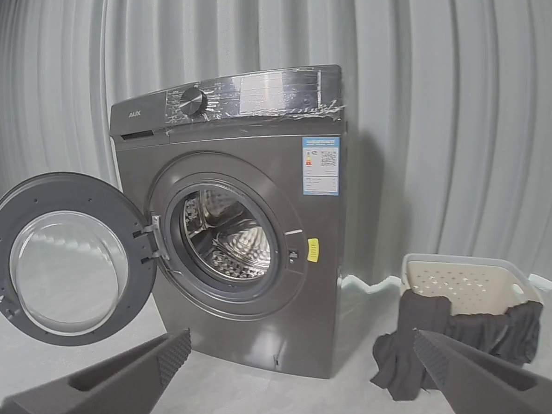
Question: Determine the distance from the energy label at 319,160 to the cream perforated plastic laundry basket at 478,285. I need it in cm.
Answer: 69.4 cm

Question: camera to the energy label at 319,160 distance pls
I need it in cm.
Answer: 44.7 cm

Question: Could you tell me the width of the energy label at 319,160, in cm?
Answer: 6.8 cm

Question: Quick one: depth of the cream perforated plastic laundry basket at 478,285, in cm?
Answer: 67.3 cm

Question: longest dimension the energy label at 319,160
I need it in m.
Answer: 0.109 m

